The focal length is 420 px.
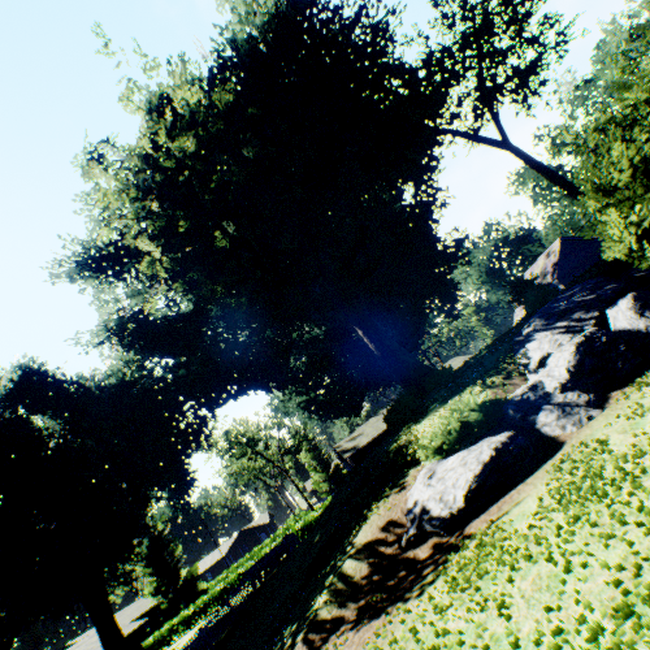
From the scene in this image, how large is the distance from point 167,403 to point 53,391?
8292mm

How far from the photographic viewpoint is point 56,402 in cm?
2988

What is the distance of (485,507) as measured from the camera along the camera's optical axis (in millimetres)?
10551

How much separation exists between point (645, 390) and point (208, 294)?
66.8 feet

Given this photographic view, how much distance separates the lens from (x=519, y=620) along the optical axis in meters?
5.40

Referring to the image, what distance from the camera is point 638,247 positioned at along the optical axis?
414 inches

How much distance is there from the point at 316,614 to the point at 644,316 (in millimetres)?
12339

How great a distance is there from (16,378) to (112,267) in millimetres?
10793

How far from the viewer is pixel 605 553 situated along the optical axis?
555cm

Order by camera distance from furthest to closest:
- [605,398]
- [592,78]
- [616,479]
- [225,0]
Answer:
[592,78]
[225,0]
[605,398]
[616,479]

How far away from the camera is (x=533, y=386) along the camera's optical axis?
43.7 ft

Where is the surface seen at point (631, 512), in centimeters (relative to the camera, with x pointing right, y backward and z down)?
(425, -604, 264)

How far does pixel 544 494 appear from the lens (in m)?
8.78

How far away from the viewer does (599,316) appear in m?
13.8

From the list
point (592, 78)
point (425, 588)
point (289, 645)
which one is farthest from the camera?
point (592, 78)

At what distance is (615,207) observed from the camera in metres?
10.7

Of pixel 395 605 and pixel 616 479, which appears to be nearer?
pixel 616 479

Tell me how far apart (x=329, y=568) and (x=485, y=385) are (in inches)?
327

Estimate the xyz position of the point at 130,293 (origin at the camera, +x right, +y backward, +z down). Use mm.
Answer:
(-13246, -27423, -2108)

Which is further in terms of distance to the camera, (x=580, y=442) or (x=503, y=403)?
(x=503, y=403)

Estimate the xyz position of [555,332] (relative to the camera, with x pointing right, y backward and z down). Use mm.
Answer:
(7592, -14371, 278)

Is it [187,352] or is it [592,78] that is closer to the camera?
[187,352]

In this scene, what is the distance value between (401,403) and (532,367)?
947 cm
